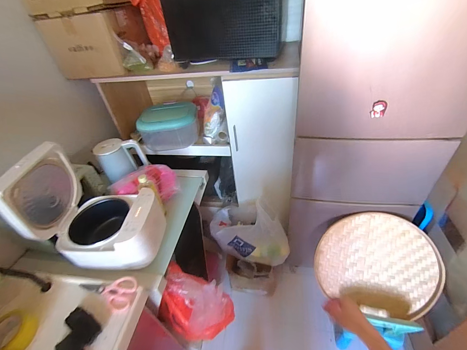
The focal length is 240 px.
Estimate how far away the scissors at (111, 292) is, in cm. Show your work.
Opposite edges: (83, 287), (135, 279)
Actual size across the line of sight ≈ 15.3 cm
Size in pixels = sqrt((135 - 83)^2 + (287 - 279)^2) = 53 px
Distance from the camera = focal length * actual size / size in pixels = 240 * 15.3 / 53 = 69.3 cm
